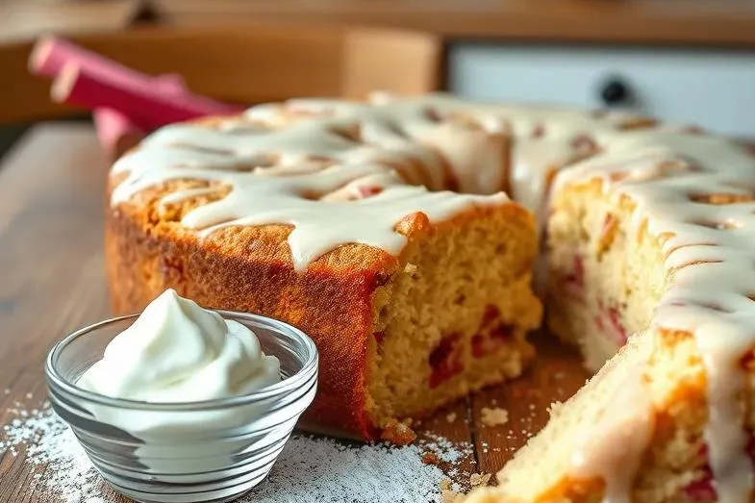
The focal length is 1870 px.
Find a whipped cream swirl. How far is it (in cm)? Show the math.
Location: (180, 356)
Edges: (82, 376), (275, 358)
Apparent size = sqrt((275 - 82)^2 + (376 - 358)^2) = 194 px
Actual size: about 6.6 cm
Distance = focal length * actual size / apparent size = 1870 * 6.6 / 194 = 63.6 cm
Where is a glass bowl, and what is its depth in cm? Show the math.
Location: (185, 430)
Edges: (68, 424), (300, 414)
Apparent size = sqrt((300 - 68)^2 + (424 - 414)^2) = 232 px
Actual size: about 7.8 cm
Distance = focal length * actual size / apparent size = 1870 * 7.8 / 232 = 62.9 cm
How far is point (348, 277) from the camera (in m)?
0.677
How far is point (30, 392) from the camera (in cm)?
70.4
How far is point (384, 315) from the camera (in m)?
0.693
